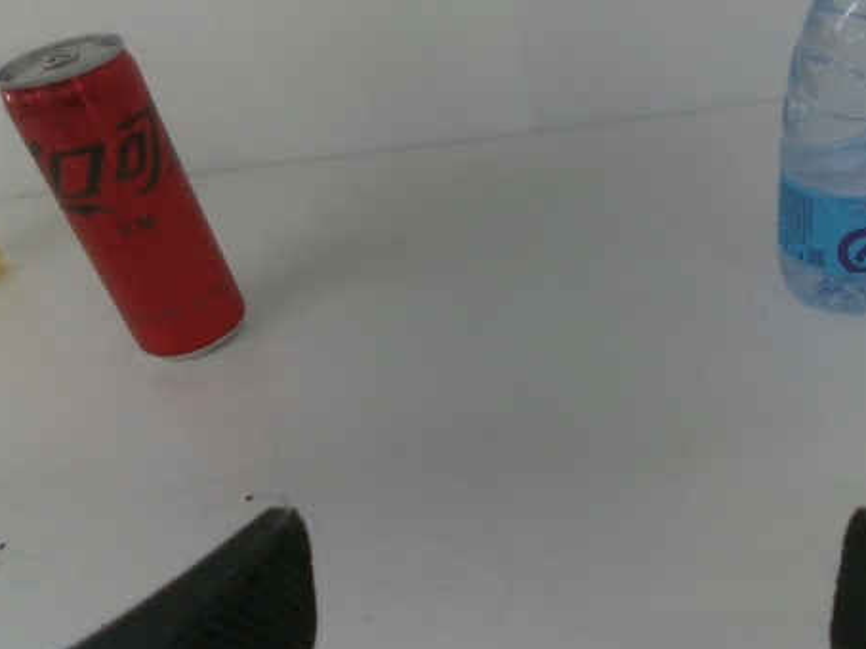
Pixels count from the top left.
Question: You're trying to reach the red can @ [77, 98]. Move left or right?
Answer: left

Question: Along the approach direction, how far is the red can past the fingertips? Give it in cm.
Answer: 26.3

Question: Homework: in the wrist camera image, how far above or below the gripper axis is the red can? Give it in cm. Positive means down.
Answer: -4.2

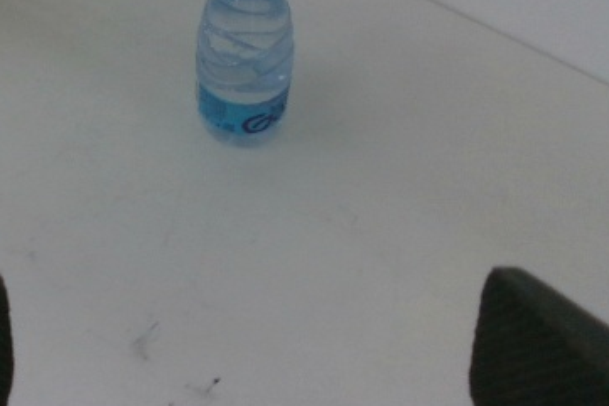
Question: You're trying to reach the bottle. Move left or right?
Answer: right

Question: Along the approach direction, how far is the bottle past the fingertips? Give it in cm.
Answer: 36.2

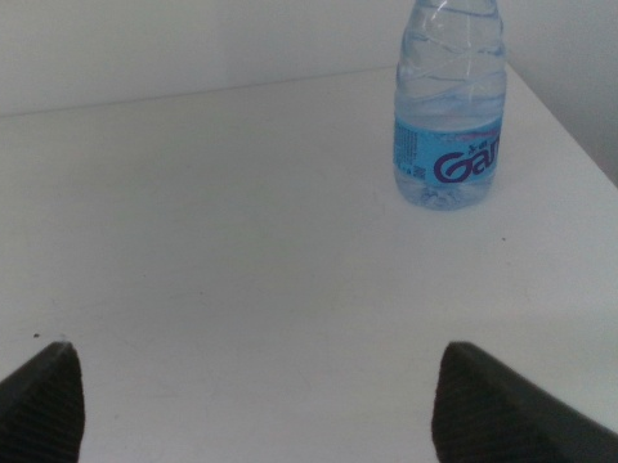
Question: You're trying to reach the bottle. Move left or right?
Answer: right

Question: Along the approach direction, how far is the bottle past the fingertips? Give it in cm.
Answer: 24.7

